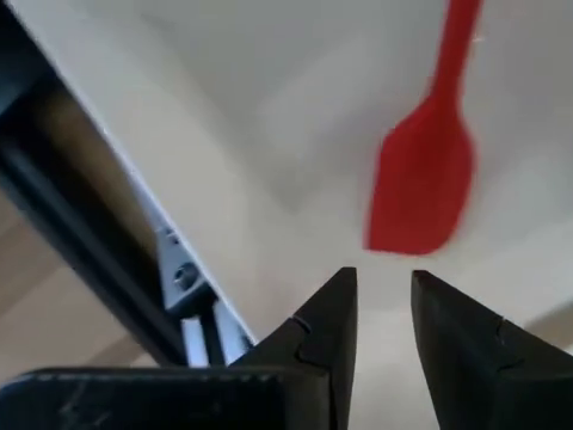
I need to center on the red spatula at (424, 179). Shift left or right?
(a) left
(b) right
b
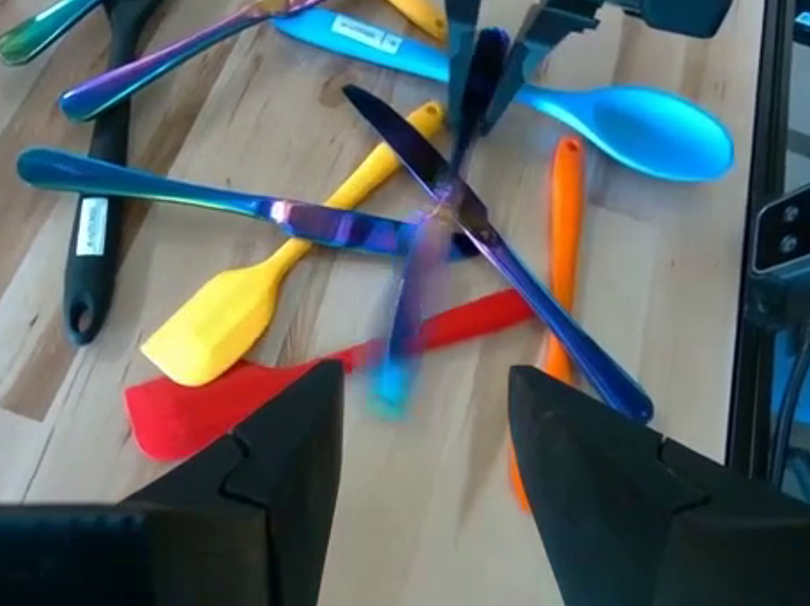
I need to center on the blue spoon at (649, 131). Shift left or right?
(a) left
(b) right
b
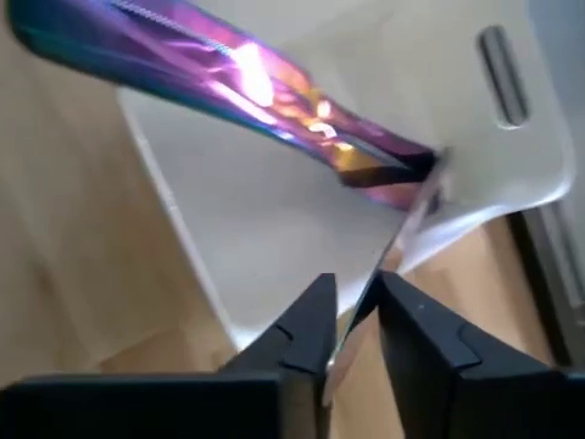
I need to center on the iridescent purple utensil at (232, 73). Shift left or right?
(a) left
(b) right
a
